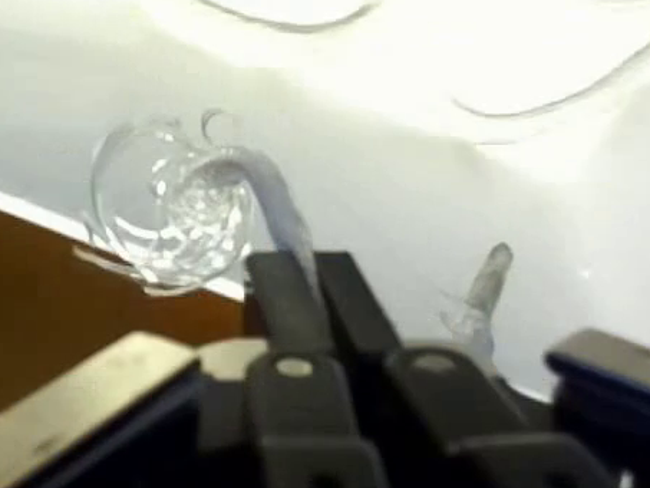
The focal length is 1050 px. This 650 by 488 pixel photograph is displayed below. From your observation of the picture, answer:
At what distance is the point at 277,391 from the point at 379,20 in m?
0.39

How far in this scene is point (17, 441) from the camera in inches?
4.22

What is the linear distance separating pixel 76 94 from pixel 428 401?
0.32 m

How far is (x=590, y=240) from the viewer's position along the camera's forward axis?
53.8 centimetres

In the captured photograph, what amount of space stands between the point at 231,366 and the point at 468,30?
0.40 metres

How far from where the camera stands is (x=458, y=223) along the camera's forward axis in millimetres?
509

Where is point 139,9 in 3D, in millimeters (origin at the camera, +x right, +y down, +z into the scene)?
(-84, -108, 474)

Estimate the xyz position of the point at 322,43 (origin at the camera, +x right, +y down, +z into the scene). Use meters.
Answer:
(-0.002, -0.094, 0.499)

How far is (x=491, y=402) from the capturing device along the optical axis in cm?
12.7

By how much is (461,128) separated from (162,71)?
0.523 ft

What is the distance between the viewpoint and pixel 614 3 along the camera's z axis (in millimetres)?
506

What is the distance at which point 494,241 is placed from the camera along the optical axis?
0.51 metres

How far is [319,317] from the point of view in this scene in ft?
0.48

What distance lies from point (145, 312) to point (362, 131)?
137 mm

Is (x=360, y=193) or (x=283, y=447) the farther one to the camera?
(x=360, y=193)

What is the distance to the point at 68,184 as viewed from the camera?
1.218 feet

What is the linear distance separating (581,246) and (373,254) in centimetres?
12.8

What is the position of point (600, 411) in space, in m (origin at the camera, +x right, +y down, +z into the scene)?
(0.032, 0.020, 0.133)

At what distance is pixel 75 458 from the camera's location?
105 mm
